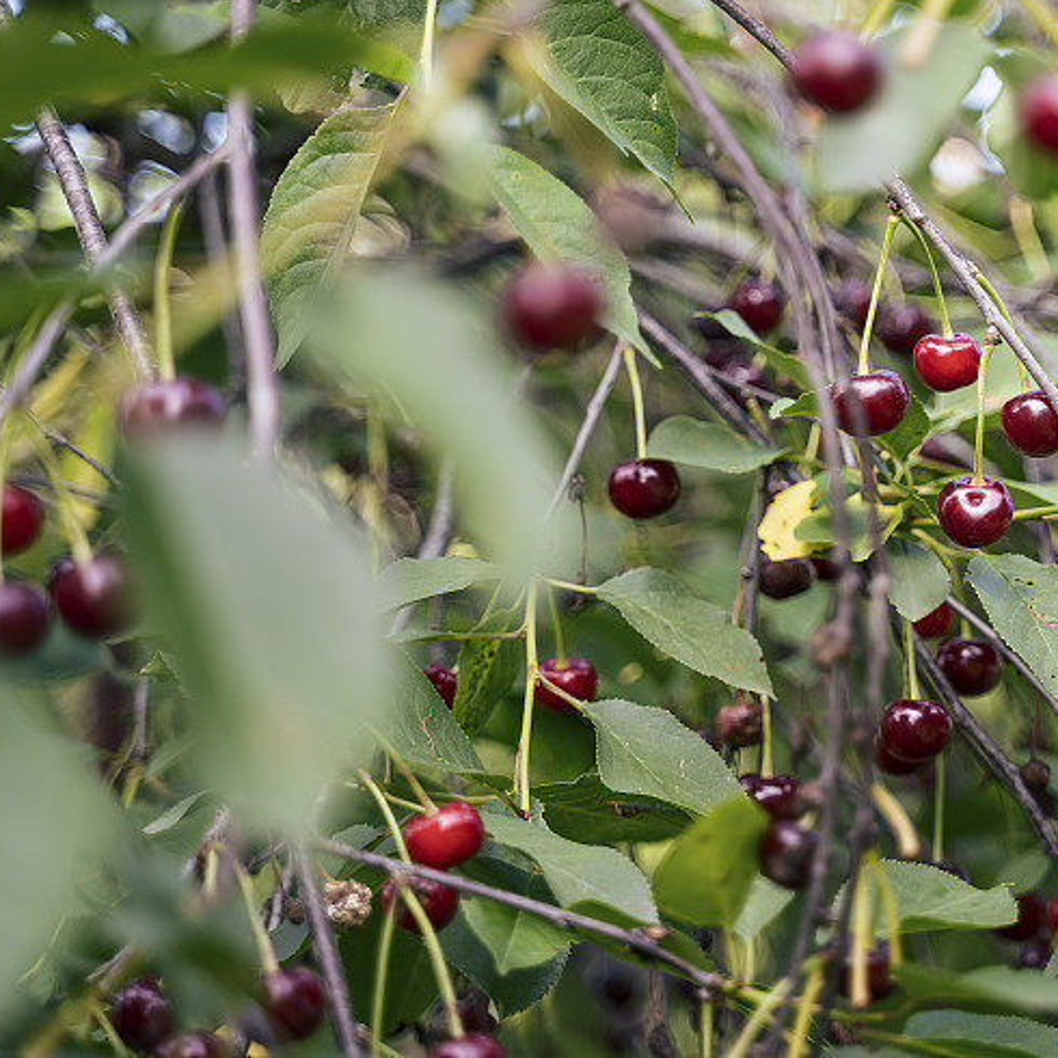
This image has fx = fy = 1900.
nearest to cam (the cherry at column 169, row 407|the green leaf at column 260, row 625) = The green leaf
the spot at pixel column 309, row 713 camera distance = 0.276 metres
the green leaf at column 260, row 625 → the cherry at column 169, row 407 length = 0.104 metres
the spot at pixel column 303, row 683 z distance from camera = 0.278 metres
